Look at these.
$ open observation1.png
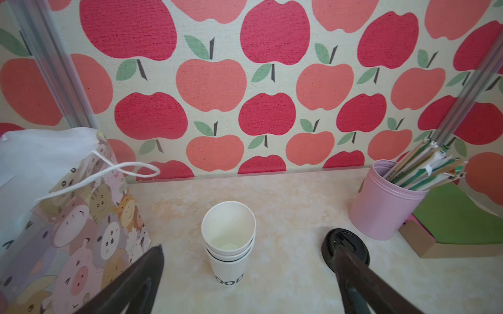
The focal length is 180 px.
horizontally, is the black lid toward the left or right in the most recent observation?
right
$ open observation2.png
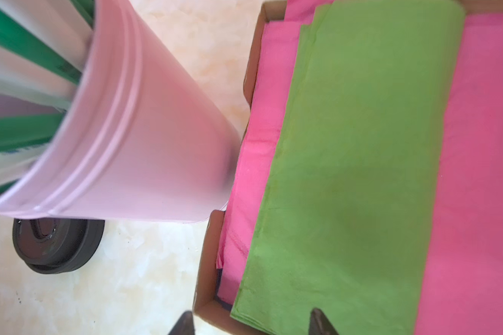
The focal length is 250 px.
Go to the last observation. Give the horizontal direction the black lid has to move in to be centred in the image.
right
